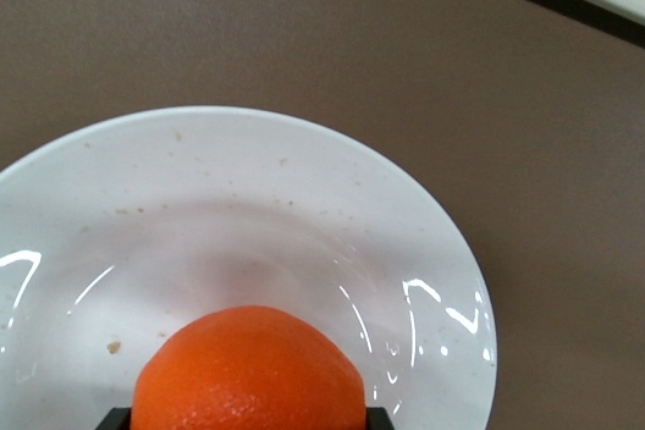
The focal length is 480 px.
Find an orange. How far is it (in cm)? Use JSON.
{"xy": [248, 418], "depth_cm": 12.2}
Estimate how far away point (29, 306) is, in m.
0.173
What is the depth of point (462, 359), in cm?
18.9
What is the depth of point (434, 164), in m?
0.203
